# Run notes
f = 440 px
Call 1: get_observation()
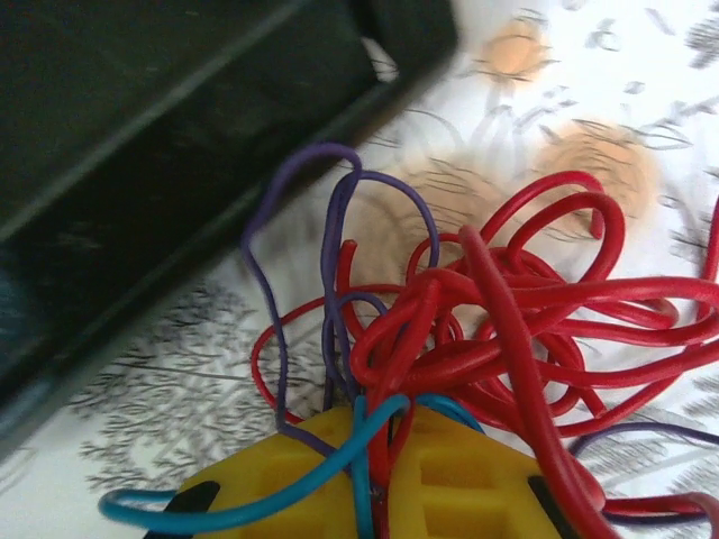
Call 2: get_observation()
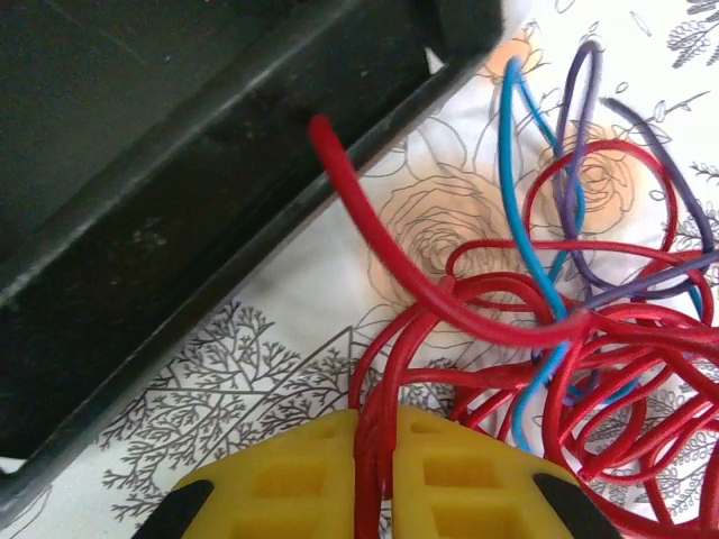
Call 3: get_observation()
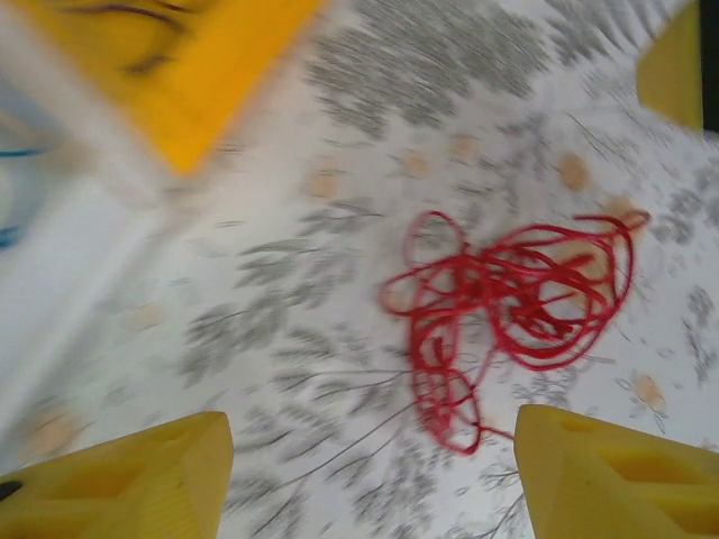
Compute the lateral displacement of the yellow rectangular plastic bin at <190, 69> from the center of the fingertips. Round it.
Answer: 6 cm to the left
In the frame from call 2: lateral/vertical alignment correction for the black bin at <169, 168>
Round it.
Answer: 3 cm to the left, 6 cm up
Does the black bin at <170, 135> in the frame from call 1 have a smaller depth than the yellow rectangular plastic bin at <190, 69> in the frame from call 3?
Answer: yes
